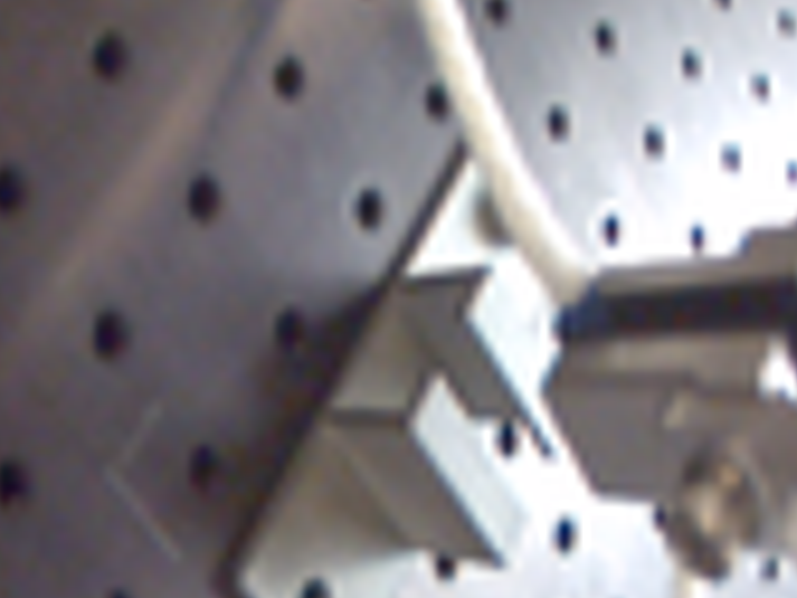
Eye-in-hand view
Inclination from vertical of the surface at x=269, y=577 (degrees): 88
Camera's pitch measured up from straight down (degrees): 38
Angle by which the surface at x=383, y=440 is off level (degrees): 90
